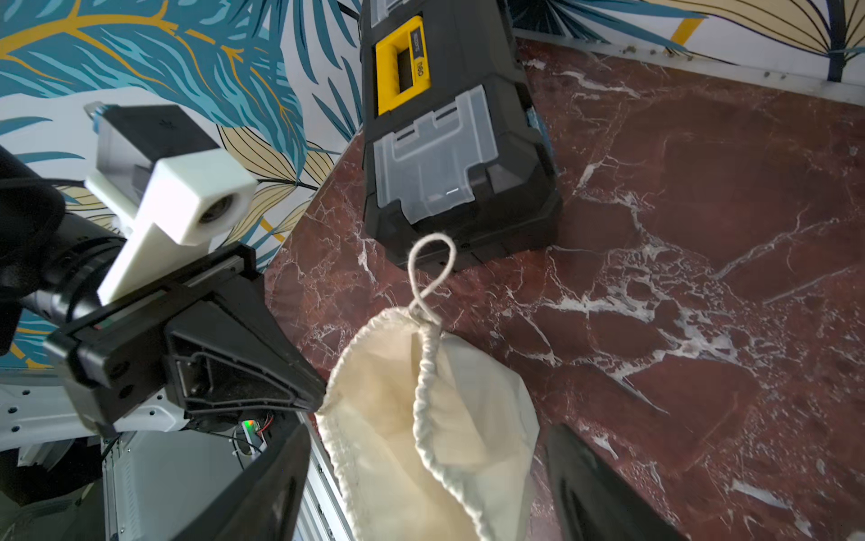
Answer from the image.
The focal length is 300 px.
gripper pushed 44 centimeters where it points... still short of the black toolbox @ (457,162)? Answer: no
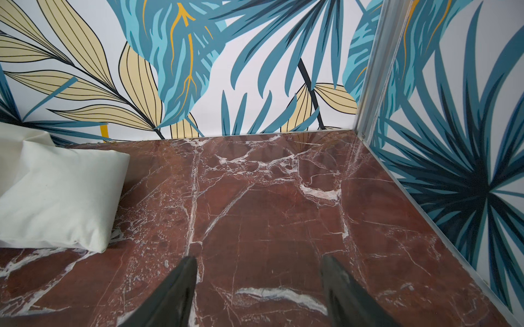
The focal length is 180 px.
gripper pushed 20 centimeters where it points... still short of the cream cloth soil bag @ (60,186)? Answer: no
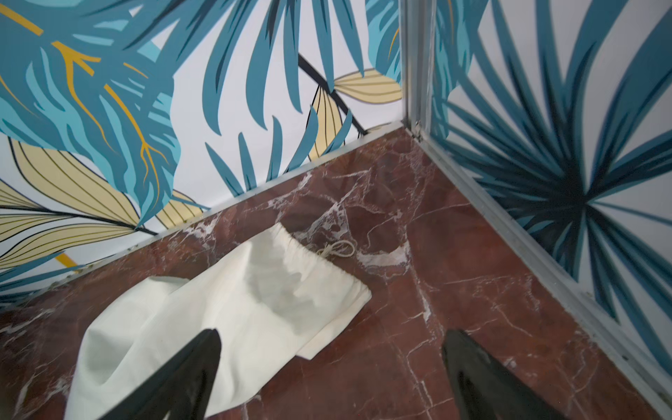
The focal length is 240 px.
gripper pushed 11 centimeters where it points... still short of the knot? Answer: yes
